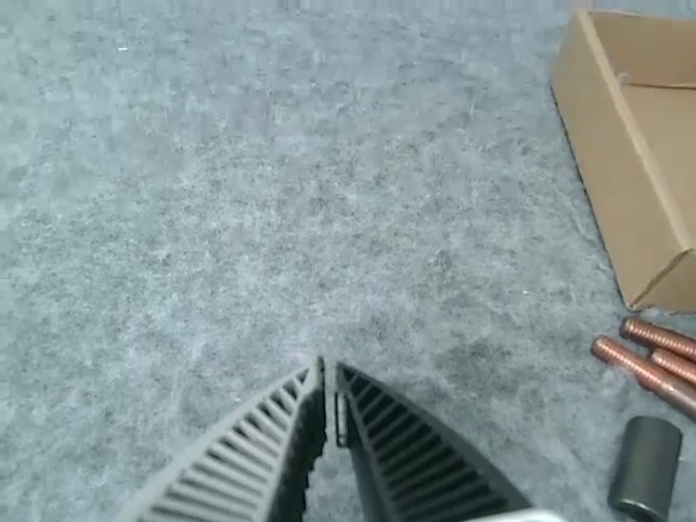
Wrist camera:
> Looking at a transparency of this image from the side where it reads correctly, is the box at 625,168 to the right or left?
right
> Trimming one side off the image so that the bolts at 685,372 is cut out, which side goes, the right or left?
right
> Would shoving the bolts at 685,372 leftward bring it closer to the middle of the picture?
yes
